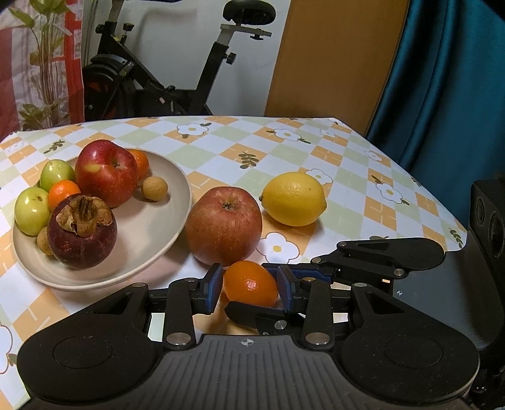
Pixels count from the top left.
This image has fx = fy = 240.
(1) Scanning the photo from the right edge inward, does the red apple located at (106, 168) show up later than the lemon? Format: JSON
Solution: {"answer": "yes"}
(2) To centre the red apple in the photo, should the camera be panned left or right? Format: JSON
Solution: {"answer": "left"}
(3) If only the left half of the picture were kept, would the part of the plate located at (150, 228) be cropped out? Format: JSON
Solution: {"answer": "no"}
